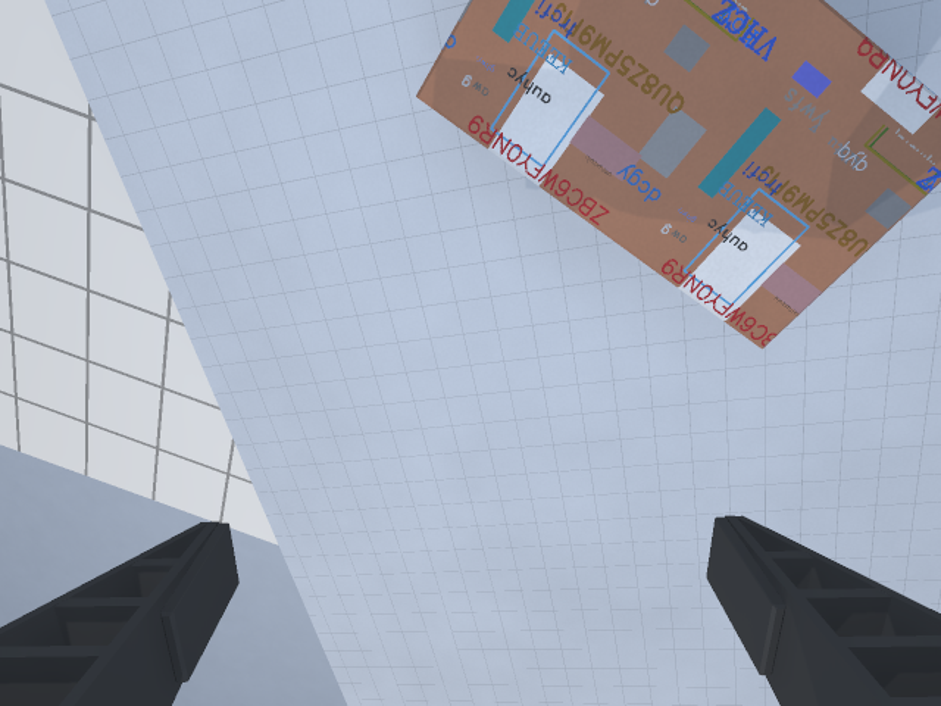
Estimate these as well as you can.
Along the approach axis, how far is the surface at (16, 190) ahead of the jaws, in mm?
That'd be 126 millimeters.
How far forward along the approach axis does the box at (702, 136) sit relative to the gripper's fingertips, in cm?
Close to 3.9 centimeters.
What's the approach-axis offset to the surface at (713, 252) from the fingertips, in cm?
4.1 centimeters along the approach axis.
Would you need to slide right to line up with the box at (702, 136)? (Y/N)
Y.
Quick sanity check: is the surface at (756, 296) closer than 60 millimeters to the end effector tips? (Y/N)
N.
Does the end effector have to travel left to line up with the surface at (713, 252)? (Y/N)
N.
